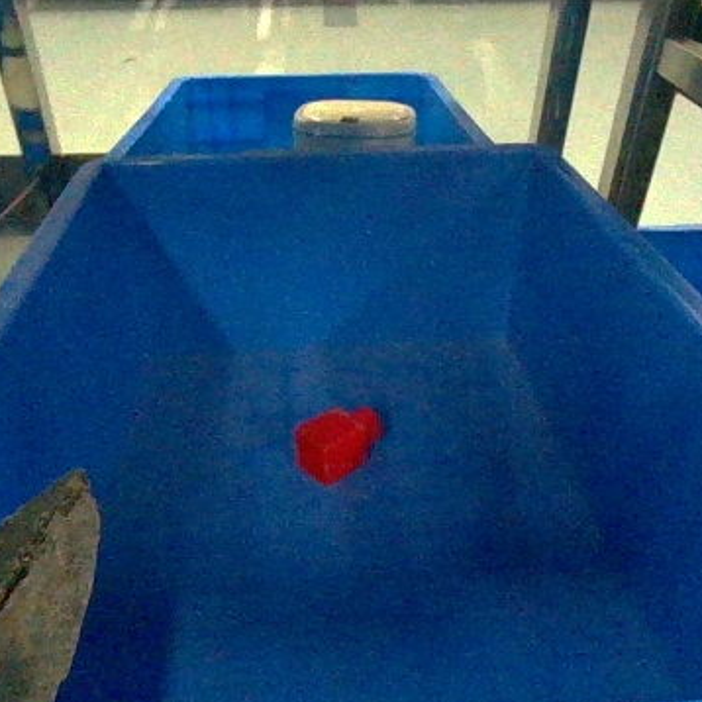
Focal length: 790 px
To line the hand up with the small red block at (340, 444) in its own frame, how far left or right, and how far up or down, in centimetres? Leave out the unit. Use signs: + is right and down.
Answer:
-2.4, 26.0
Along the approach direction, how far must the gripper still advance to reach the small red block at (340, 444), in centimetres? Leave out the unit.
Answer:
33.1
